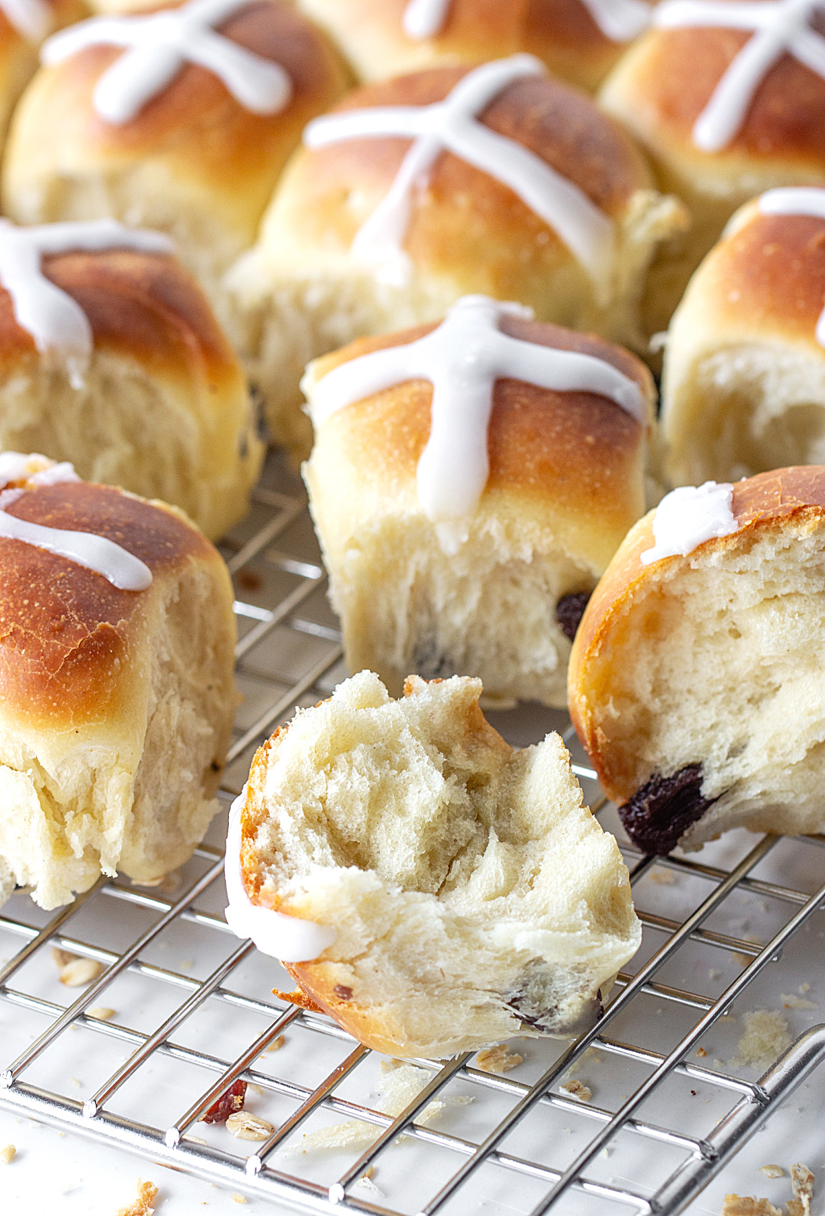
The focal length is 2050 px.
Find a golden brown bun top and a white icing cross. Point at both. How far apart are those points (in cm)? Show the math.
Golden brown bun top: at (506, 115), depth ≈ 37.2 cm
White icing cross: at (468, 393), depth ≈ 31.8 cm
Offset in the image plane ≈ 5.7 cm
Depth offset = 37.2 − 31.8 = 5.4 cm
Total distance = √(offset in the image plane² + depth offset²) = √(5.7² + 5.4²) = 7.9 cm
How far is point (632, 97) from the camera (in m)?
0.394
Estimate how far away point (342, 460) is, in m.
0.321
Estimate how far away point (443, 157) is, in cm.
36.5
